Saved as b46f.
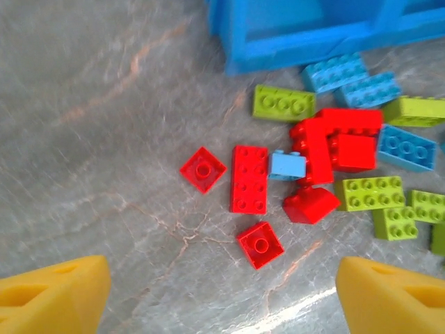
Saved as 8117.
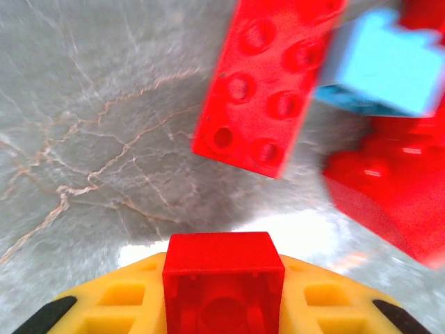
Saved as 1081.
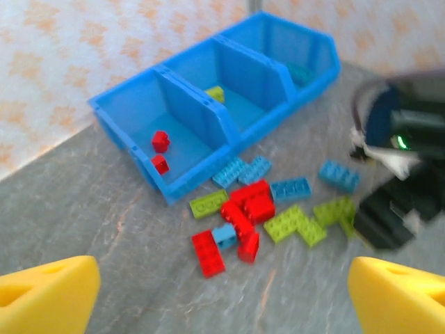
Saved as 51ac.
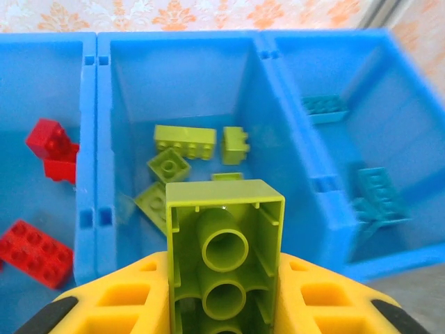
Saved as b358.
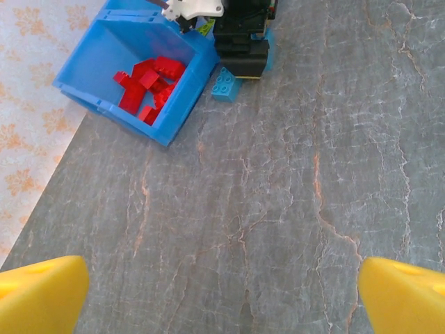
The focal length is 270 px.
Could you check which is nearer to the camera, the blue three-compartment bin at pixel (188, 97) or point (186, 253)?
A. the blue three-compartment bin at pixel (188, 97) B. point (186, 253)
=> B.
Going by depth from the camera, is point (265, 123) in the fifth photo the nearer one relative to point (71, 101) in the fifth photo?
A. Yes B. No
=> A.
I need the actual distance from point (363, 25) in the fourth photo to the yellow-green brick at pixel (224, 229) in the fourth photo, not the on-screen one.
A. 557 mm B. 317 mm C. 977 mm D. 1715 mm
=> A.
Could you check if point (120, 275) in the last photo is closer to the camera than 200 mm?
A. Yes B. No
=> B.
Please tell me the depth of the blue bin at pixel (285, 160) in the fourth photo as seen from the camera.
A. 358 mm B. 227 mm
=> B.
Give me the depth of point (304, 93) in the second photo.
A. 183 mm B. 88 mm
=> B.
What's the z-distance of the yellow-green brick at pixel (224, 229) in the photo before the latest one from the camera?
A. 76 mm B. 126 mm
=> A.
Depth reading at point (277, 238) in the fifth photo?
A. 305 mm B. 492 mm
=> A.
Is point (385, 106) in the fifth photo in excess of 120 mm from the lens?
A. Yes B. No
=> A.
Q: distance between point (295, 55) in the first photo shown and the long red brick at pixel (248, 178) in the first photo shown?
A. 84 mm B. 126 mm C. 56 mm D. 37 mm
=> B.
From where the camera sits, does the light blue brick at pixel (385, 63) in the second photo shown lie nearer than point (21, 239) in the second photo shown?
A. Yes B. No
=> A.
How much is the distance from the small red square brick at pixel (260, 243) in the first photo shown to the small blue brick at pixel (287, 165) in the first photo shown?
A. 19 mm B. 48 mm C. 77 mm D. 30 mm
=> C.
